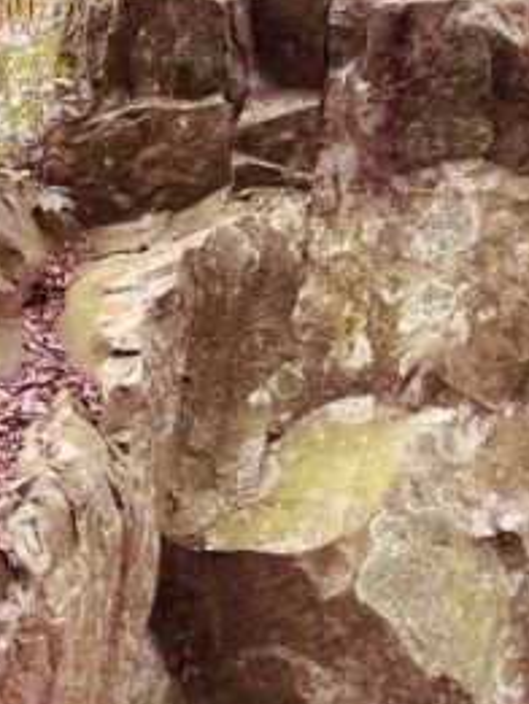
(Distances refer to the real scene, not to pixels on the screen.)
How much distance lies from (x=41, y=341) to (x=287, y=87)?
195 centimetres

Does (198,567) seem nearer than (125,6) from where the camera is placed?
Yes

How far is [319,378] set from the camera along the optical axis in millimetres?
5232

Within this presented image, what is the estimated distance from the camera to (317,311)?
5.37 meters

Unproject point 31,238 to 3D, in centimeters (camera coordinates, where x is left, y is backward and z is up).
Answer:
(117, -569, 57)

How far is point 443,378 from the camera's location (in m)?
5.08

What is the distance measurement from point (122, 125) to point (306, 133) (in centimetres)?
98

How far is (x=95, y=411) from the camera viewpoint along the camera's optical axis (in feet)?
14.9

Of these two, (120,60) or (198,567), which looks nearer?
(198,567)

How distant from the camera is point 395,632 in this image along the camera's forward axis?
14.6ft

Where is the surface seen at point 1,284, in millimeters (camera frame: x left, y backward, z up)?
(1232, -5330, 318)

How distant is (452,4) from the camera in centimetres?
551

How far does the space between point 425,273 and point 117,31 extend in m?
2.19

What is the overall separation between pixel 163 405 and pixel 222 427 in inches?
14.6

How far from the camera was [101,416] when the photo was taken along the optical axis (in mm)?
4513

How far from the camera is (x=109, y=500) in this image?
4.16 m

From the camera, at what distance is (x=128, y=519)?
14.0ft

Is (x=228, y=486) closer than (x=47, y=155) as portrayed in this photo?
Yes

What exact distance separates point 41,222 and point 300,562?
2.40m

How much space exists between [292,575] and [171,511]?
2.07 ft

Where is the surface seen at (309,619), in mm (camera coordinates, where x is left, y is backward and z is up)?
(-183, -4520, -1081)
